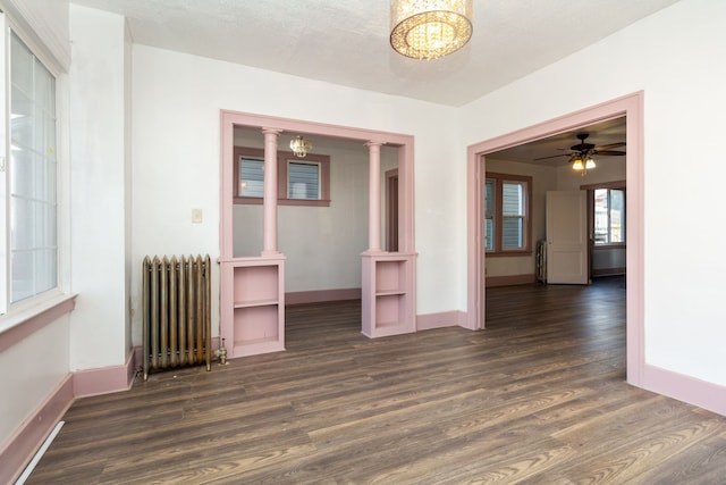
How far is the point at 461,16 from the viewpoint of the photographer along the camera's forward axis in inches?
67.3

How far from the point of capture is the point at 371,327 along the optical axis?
3.93 metres

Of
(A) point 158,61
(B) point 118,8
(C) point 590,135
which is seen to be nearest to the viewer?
(B) point 118,8

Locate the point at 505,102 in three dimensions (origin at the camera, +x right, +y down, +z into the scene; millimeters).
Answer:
(1497, -1467, 3812)

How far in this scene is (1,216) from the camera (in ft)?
5.56

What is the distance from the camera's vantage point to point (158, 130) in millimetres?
3035

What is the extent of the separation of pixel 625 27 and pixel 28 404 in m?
4.48

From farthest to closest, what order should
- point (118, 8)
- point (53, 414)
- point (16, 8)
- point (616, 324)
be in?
1. point (616, 324)
2. point (118, 8)
3. point (53, 414)
4. point (16, 8)

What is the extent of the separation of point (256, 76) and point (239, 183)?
2.36m

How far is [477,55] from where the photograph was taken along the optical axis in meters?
3.15

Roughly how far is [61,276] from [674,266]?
4089mm

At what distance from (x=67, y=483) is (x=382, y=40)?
333 centimetres

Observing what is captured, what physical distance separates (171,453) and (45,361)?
0.99 metres

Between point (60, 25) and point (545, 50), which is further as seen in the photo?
point (545, 50)

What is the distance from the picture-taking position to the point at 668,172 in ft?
8.09

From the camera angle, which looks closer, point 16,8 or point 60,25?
point 16,8

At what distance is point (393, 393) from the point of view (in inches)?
99.0

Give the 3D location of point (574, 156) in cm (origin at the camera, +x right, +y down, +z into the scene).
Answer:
(340, -139, 583)

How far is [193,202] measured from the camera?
3.15 metres

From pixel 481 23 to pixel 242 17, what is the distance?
175 centimetres

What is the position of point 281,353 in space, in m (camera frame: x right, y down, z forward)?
(-0.75, 1.03, 3.37)

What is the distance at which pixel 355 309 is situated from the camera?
17.6 ft

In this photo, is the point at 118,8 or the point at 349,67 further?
the point at 349,67
